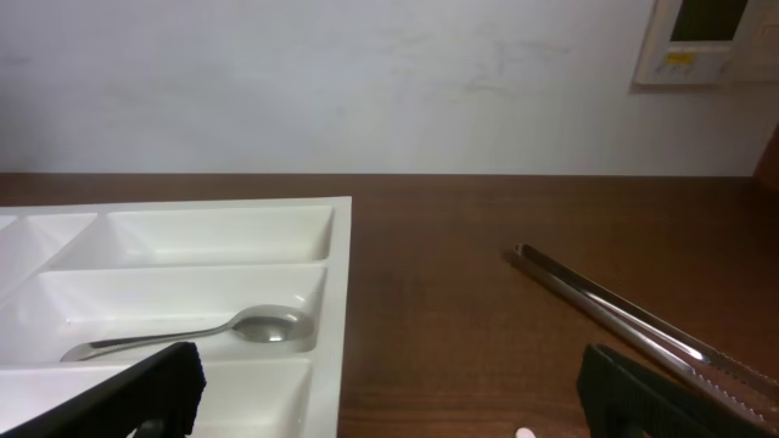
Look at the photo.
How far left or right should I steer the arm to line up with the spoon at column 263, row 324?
10.4cm to the left, more or less.
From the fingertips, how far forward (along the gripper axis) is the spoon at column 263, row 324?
About 19.0cm.
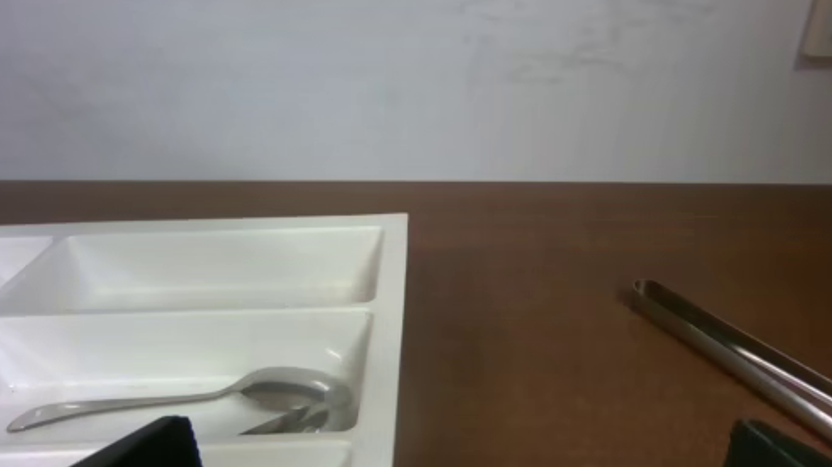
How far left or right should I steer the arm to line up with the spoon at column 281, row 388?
10.6cm to the left, more or less.
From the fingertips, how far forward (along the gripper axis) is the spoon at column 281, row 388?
About 19.1cm.
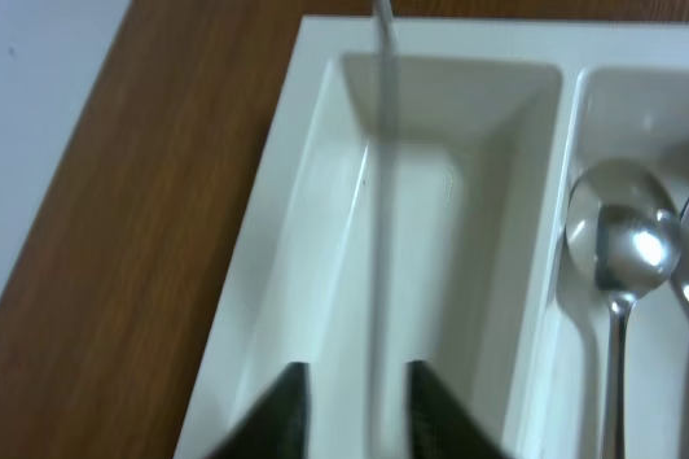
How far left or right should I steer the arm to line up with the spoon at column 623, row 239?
11.3cm to the right, more or less.
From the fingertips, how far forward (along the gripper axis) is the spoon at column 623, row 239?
About 9.0cm.
